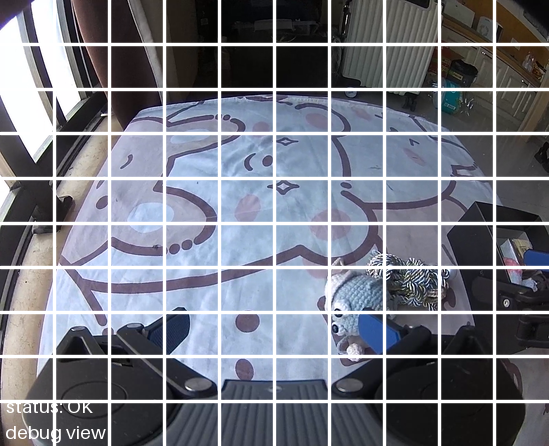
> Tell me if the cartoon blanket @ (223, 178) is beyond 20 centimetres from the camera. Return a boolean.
True
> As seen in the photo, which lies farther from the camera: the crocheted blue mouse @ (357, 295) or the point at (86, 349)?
The crocheted blue mouse @ (357, 295)
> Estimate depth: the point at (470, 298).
Approx. 23.1 centimetres
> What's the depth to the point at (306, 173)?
Approx. 32.0 centimetres
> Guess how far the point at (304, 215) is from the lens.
Approx. 28.2 centimetres
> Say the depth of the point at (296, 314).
Approx. 22.4 centimetres
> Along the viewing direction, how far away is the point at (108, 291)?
Approx. 23.0 centimetres
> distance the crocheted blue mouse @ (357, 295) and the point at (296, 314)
Approx. 6.2 centimetres
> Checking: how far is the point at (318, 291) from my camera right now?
Approx. 23.6 centimetres
